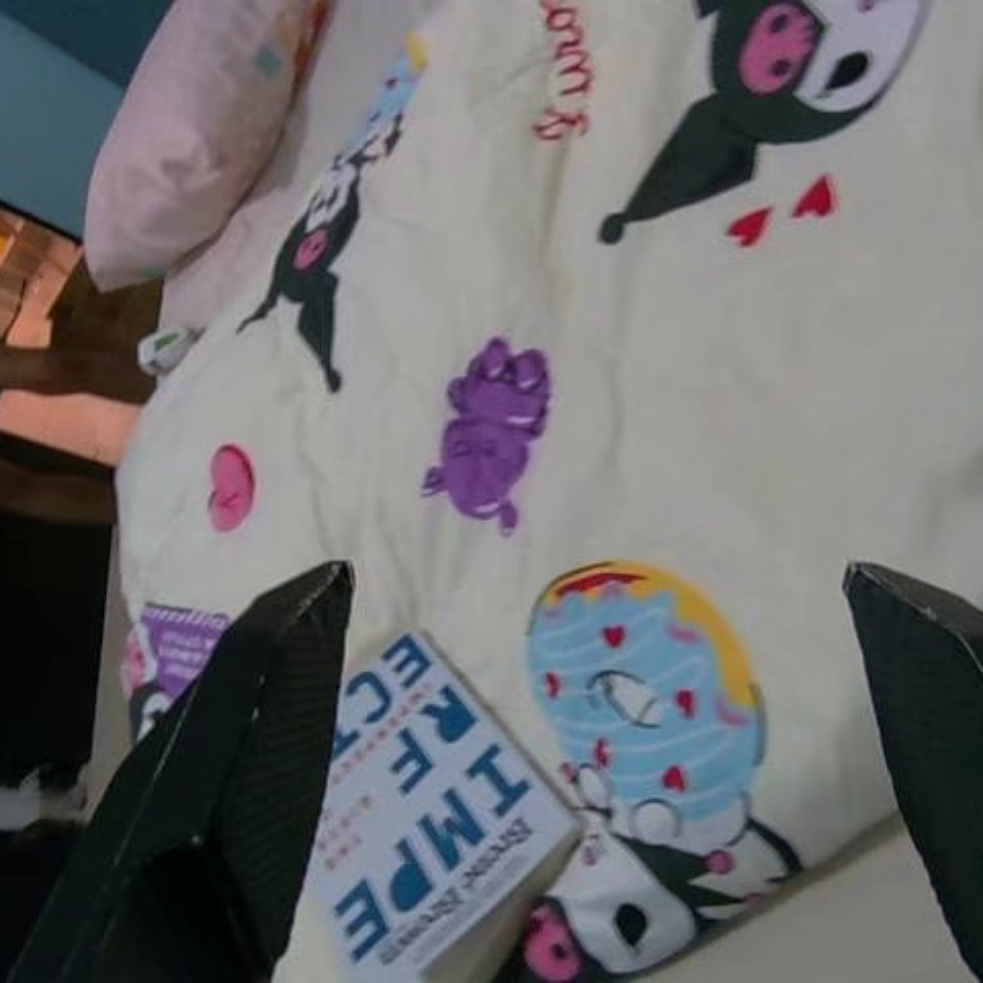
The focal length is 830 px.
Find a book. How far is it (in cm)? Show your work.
Location: (426, 830)
Opposite edges: (311, 891), (503, 732)
Span in pixels = √((503 − 311)² + (891 − 732)²) = 249 px
Physical span ≈ 15.1 cm
Depth = focal length × physical span / span in pixels = 830 × 15.1 / 249 = 50.3 cm
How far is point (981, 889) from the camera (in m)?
0.079
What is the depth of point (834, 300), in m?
0.380
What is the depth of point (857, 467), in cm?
34.6
